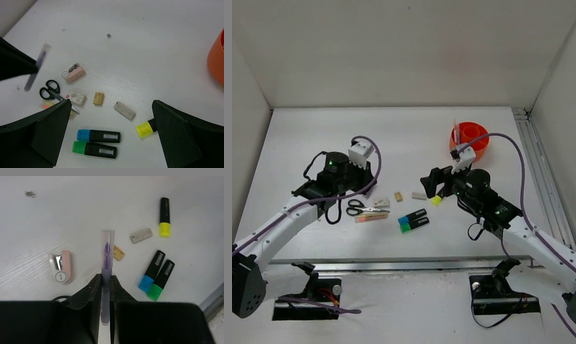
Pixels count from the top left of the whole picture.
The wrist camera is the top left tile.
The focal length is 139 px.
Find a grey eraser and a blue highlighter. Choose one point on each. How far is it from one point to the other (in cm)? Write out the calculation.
Grey eraser: pixel (124, 110), depth ≈ 33.8 cm
Blue highlighter: pixel (99, 135), depth ≈ 32.2 cm
Offset in the image plane ≈ 8.2 cm
Depth offset = 33.8 - 32.2 = 1.6 cm
Total distance = sqrt(offset in the image plane^2 + depth offset^2) = sqrt(8.2^2 + 1.6^2) = 8.4 cm
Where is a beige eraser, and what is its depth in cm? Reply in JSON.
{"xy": [99, 98], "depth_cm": 36.6}
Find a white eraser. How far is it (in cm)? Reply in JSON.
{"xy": [76, 97], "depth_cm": 37.8}
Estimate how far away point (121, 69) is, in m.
0.40
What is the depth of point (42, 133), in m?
0.09
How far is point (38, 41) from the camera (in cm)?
54.5
